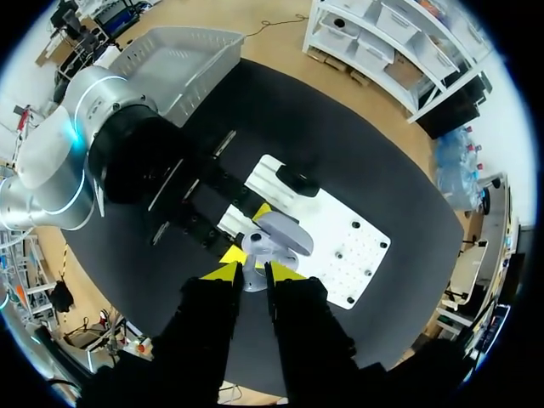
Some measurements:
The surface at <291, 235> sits 126mm from the camera.
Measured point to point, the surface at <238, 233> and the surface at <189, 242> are 95mm apart.
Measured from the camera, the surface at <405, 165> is 301mm away.
